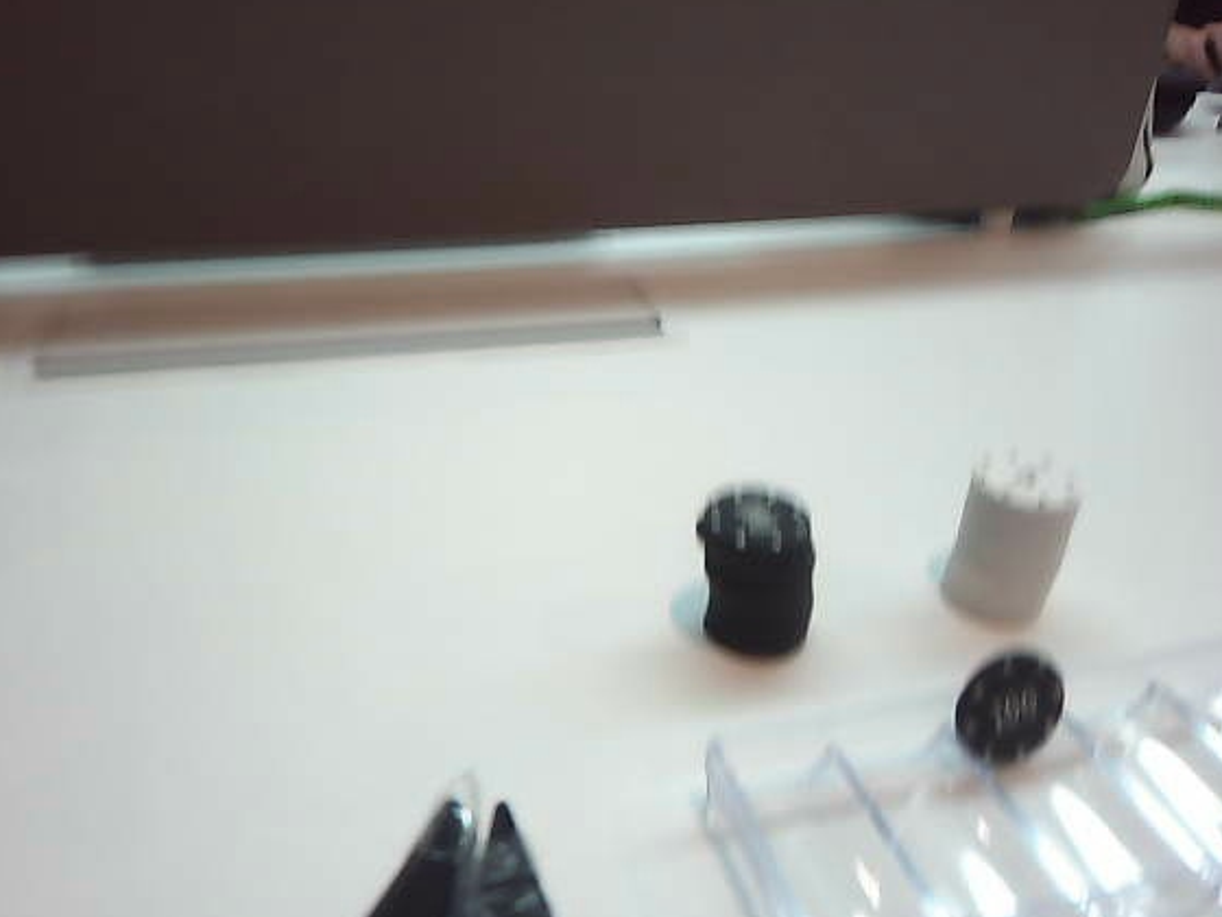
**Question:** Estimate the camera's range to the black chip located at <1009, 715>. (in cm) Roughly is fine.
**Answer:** 31

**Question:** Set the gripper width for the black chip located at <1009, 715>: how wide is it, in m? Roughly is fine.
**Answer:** 0.04

